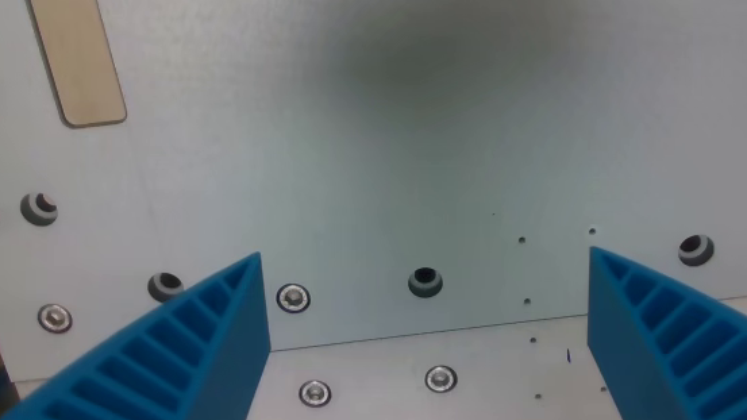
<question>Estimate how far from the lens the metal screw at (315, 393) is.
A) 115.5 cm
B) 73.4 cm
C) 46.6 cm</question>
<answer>C</answer>
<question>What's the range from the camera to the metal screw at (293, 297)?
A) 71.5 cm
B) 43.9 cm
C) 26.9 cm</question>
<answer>B</answer>
